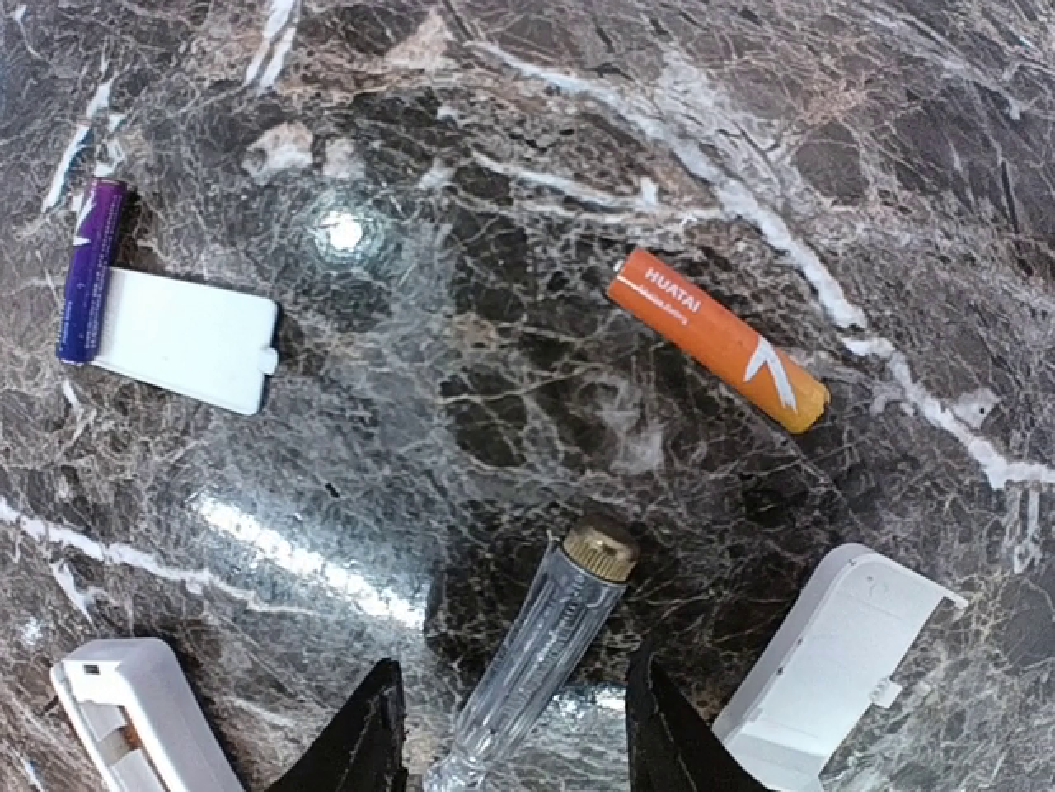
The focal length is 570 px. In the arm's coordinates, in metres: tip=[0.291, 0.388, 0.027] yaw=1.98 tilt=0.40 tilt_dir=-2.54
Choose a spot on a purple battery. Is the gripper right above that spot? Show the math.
Purple battery: pixel (91, 269)
Spot straight below the gripper: (515, 676)
Offset right in the picture: about -0.094 m
Offset up in the picture: about 0.081 m
Picture right, in the arm's axes = (cos(yaw), sin(yaw)) = (cos(1.98), sin(1.98)) = (-0.398, 0.917)
Picture up, in the arm's axes = (-sin(yaw), cos(yaw)) = (-0.917, -0.398)
Move = offset right * picture right + offset up * picture up = -0.094 * (-0.398, 0.917) + 0.081 * (-0.917, -0.398) = (-0.037, -0.118) m
Target = tip + move = (0.291, 0.388) + (-0.037, -0.118) = (0.254, 0.270) m
Length of the move = sqrt((-0.037)^2 + (-0.118)^2) = 0.124 m
Lined up (within 0.02 m)? 0.124 >= 0.02, so no
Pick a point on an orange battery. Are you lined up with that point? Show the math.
Orange battery: pixel (717, 339)
Spot straight below the gripper: (515, 676)
Offset right in the picture: about 0.034 m
Offset up in the picture: about 0.061 m
Picture right, in the arm's axes = (cos(yaw), sin(yaw)) = (cos(1.98), sin(1.98)) = (-0.398, 0.917)
Picture up, in the arm's axes = (-sin(yaw), cos(yaw)) = (-0.917, -0.398)
Move = offset right * picture right + offset up * picture up = 0.034 * (-0.398, 0.917) + 0.061 * (-0.917, -0.398) = (-0.069, 0.007) m
Target = tip + move = (0.291, 0.388) + (-0.069, 0.007) = (0.222, 0.395) m
Length of the move = sqrt((-0.069)^2 + 0.007^2) = 0.069 m
Lined up (within 0.02 m)? 0.069 >= 0.02, so no
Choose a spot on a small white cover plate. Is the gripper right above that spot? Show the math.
Small white cover plate: pixel (185, 339)
Spot straight below the gripper: (515, 676)
Offset right in the picture: about -0.070 m
Offset up in the picture: about 0.064 m
Picture right, in the arm's axes = (cos(yaw), sin(yaw)) = (cos(1.98), sin(1.98)) = (-0.398, 0.917)
Picture up, in the arm's axes = (-sin(yaw), cos(yaw)) = (-0.917, -0.398)
Move = offset right * picture right + offset up * picture up = -0.070 * (-0.398, 0.917) + 0.064 * (-0.917, -0.398) = (-0.031, -0.090) m
Target = tip + move = (0.291, 0.388) + (-0.031, -0.090) = (0.260, 0.298) m
Length of the move = sqrt((-0.031)^2 + (-0.090)^2) = 0.095 m
Lined up (within 0.02 m)? 0.095 >= 0.02, so no
